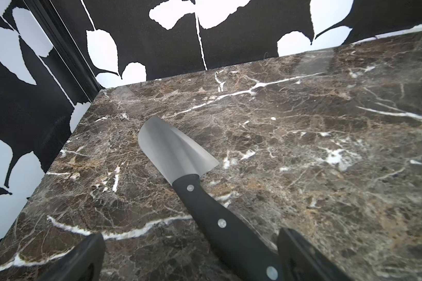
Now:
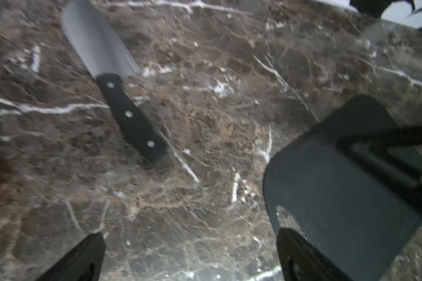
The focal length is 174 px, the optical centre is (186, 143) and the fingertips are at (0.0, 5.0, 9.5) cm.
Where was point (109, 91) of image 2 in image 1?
[189, 195]
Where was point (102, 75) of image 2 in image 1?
[178, 179]
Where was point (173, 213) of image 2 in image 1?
out of view
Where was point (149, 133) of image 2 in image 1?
[261, 250]
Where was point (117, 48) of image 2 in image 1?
[189, 147]
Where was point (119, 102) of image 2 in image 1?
[204, 208]
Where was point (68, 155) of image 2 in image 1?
out of view
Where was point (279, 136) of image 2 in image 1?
out of view
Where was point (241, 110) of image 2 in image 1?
[395, 180]
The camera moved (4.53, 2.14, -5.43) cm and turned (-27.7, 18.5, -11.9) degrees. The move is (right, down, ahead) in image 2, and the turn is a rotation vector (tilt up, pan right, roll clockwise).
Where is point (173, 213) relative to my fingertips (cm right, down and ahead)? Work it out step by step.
Match in image 1: out of view, so can't triangulate
Depth: about 21.8 cm
Right of the camera: about -1.6 cm
Down from the camera: about 8.2 cm
From the fingertips = (right, down, depth) - fingertips = (-1.6, 8.2, 21.8) - (0.0, 5.0, 9.5) = (-1.6, 3.2, 12.3) cm
If I closed now, would that point be between the fingertips? no
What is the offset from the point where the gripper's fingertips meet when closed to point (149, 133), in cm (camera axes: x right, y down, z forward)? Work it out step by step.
Match in image 1: (261, 250)
Lens distortion: small
Corrected for the turn = (261, 250) rotated by (27.7, -18.5, 11.9) degrees = (183, 157)
Disparity in x = 183 - 149 = 34 px
Pixels from centre = 183 - 186 = -3 px
Depth = (focal length * move right - pixels from centre * move ahead) / disparity = (174 * 4.53 - (-3) * (-5.43)) / 34 = (788.22 - 16.29) / 34 = 771.93 / 34 = 22.7 cm
Right of the camera = (x - centre x) * depth / focal length = (149 - 186) * 22.7 / 174 = -4.8 cm
Down from the camera = (y - centre y) * depth / focal length = (133 - 143) * 22.7 / 174 = -1.3 cm
From the fingertips = (right, down, depth) - fingertips = (-4.8, -1.3, 22.7) - (0.0, 5.0, 9.5) = (-4.8, -6.3, 13.2) cm
If I closed now, would that point be between the fingertips? no
